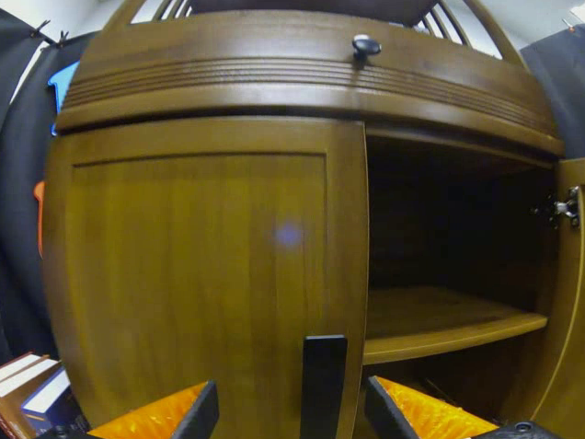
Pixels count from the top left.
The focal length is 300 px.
Operator: How far is the wooden shoe cabinet at (301,77) from me, looking through this camera (cm)? Roughly is fine.
Robot: 23 centimeters.
Operator: Depth reading at the round knob at (366,45) (cm)? Roughly is fine.
Robot: 22 centimeters.
Operator: What distance separates the wooden shoe cabinet at (301,77) from the black vertical handle at (322,395) (cm)? Roughly is fine.
Robot: 29 centimeters.
Operator: Could you estimate how far the point at (490,361) is from the camera (cm)? Roughly is fine.
Robot: 34 centimeters.
Operator: Does the black vertical handle at (322,395) sit beyond the 40 centimeters mark from the camera?
Robot: No.
Operator: closer one? the point at (529,231) / the point at (303,174)
Robot: The point at (303,174).
